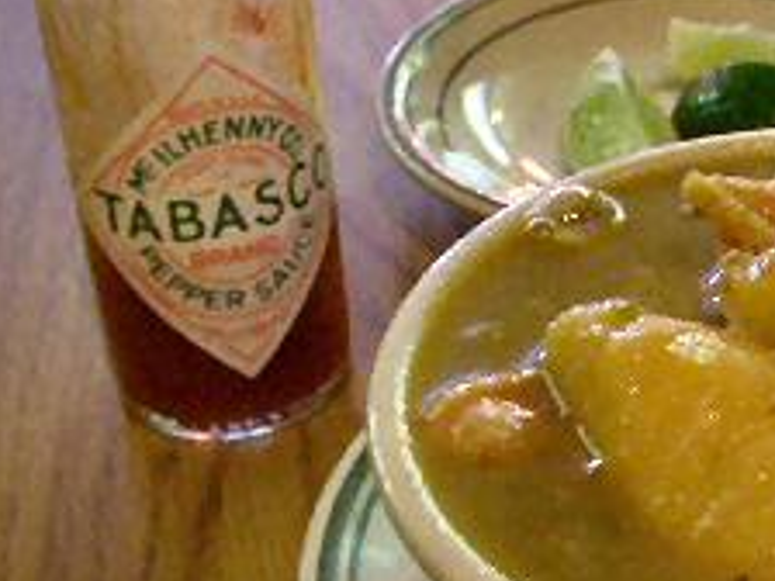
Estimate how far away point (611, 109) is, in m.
0.401
